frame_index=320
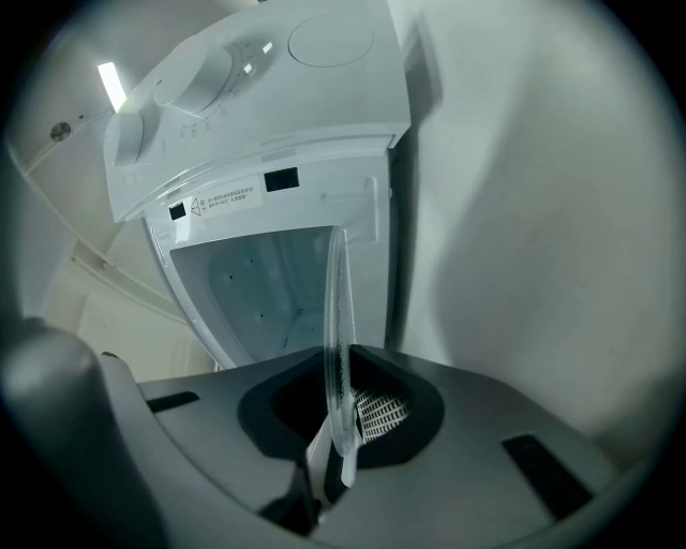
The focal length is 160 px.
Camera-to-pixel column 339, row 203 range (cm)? 9.2
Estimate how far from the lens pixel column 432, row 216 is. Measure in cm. 8.1
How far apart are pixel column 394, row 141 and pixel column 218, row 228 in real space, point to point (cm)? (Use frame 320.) 12.8
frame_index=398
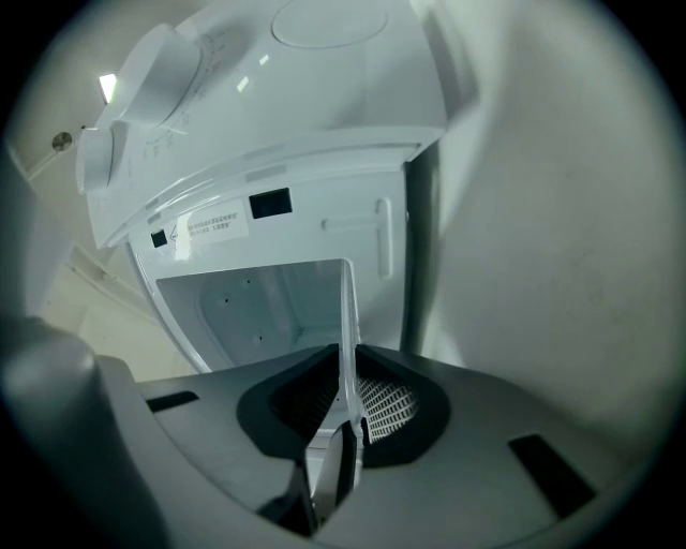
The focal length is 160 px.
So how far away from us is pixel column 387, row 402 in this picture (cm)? 7.2
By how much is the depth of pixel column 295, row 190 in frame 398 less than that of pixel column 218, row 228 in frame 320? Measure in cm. 3.3
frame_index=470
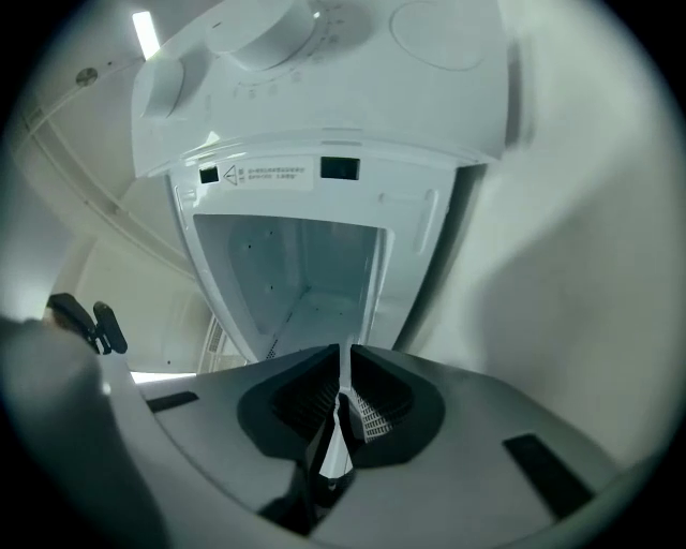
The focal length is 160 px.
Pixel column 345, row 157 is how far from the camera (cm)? 7.6
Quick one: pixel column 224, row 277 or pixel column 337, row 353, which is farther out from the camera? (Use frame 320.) pixel column 224, row 277
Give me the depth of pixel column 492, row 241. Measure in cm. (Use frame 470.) 6.6
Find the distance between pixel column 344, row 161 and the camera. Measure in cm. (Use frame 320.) 8.1
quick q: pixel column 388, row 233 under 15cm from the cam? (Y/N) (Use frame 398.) Y
